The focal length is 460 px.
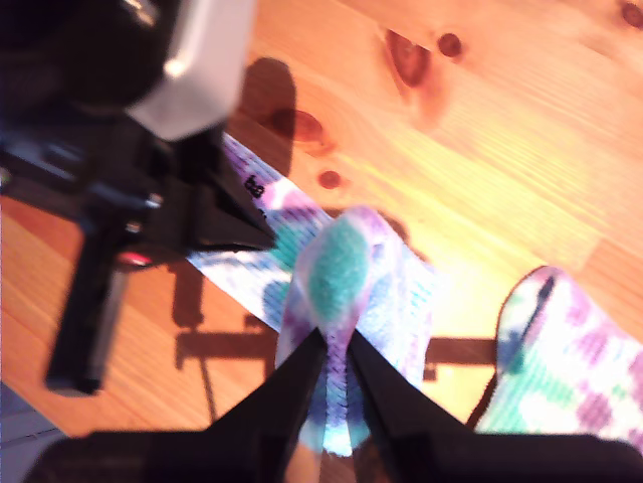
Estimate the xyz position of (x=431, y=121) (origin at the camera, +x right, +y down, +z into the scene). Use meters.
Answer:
(0.063, -0.073, 0.279)

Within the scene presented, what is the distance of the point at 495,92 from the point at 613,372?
168 millimetres

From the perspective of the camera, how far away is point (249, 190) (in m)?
0.275

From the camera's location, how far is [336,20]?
29.4 cm

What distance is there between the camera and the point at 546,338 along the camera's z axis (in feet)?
0.786

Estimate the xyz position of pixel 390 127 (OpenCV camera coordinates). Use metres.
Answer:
(0.039, -0.070, 0.282)

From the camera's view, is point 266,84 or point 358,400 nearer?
point 358,400

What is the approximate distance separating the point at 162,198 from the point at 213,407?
6.29 inches

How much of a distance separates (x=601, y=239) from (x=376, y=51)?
0.174m

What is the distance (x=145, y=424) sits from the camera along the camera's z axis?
0.918 feet

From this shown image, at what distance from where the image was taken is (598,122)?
10.51 inches

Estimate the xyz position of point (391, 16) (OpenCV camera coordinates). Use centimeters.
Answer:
(4.0, -14.2, 29.0)

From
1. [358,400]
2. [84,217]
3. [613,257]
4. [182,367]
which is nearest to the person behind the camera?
[358,400]

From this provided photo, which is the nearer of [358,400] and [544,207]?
[358,400]

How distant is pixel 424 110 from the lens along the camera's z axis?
0.281 meters

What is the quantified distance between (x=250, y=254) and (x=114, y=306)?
4.57 inches

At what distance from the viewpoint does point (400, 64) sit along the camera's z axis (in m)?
0.286

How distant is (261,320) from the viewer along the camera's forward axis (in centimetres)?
27.8

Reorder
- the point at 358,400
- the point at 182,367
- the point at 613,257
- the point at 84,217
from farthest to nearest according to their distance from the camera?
the point at 182,367 → the point at 613,257 → the point at 84,217 → the point at 358,400

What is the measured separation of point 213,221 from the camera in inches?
7.09

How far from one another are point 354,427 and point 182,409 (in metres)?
0.205

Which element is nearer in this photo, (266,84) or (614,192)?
(614,192)

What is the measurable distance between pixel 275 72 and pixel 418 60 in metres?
0.090
